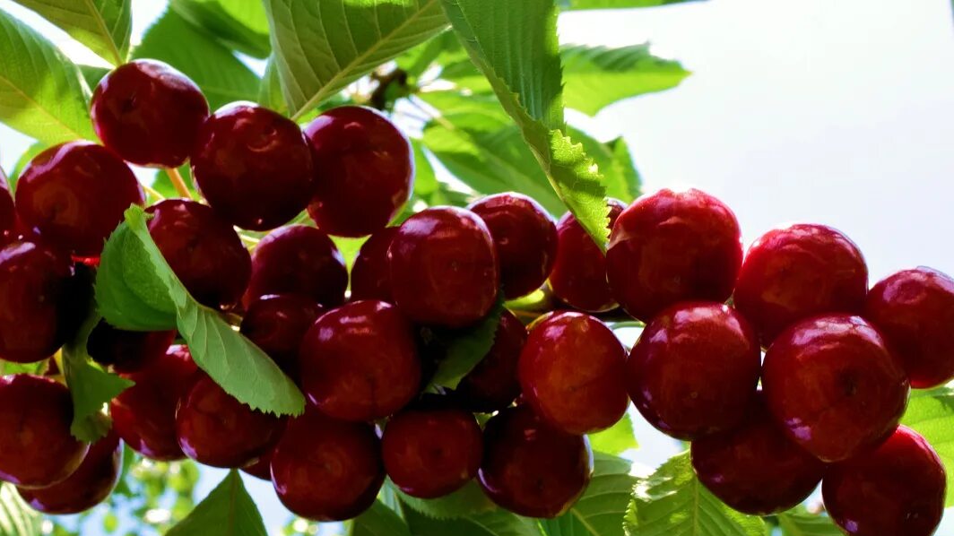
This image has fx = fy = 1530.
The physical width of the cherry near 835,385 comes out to 0.023 metres.
